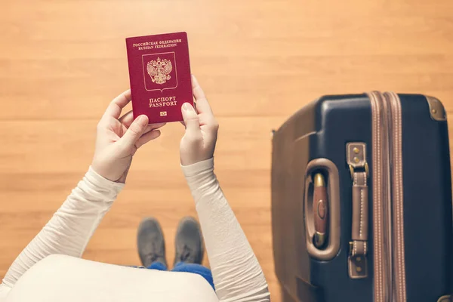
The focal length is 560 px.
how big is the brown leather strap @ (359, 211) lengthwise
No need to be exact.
I'd say 22 cm.
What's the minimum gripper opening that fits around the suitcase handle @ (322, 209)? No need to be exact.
Roughly 6 cm.
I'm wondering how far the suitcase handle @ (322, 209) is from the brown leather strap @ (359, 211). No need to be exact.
I'd say 6 cm.
